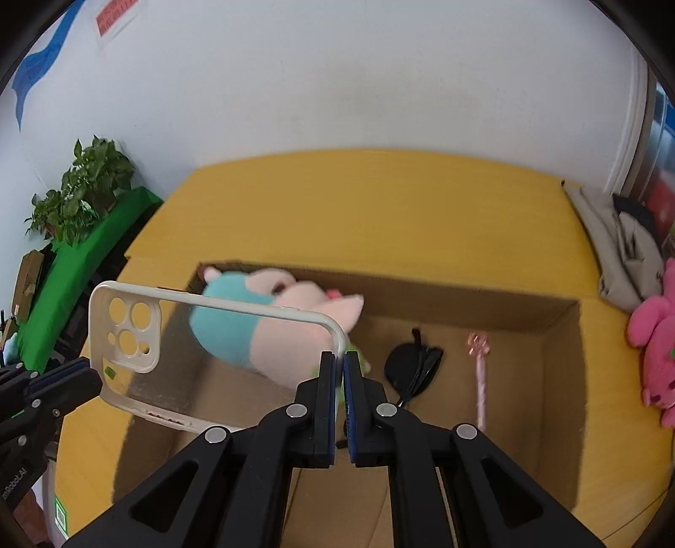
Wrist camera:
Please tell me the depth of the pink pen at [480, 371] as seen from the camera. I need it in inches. 9.3 inches
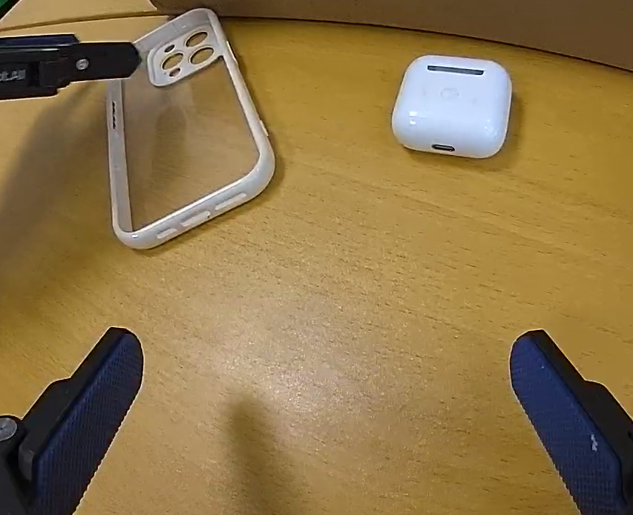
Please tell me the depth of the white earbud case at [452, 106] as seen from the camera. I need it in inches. 5.7 inches
